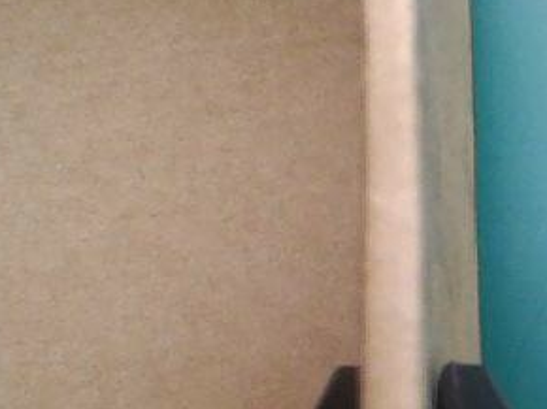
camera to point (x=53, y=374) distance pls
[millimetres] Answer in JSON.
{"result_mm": 175}
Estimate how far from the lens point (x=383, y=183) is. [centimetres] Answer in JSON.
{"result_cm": 8.5}
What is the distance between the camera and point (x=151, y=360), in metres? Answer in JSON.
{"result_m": 0.169}
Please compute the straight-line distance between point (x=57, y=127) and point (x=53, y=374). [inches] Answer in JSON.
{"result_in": 1.8}
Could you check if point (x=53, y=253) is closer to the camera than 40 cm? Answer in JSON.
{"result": true}
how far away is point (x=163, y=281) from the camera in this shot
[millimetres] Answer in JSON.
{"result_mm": 171}
